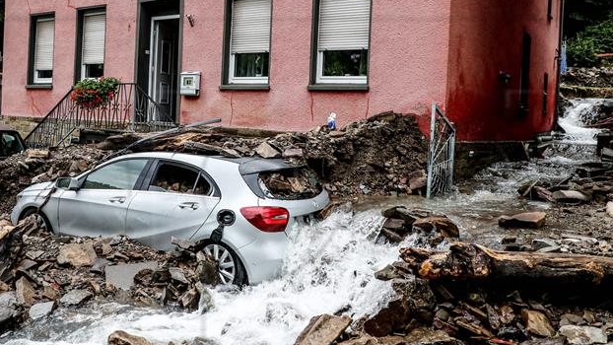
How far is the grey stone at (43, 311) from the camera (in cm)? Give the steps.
Endpoints: (28, 312), (55, 307)
True span ≈ 28.7 cm
Span in the image = sqrt((55 - 28)^2 + (312 - 307)^2) = 27 px
Focal length ≈ 580 px
Distance = focal length * true span / span in the image = 580 * 28.7 / 27 = 616.5 cm
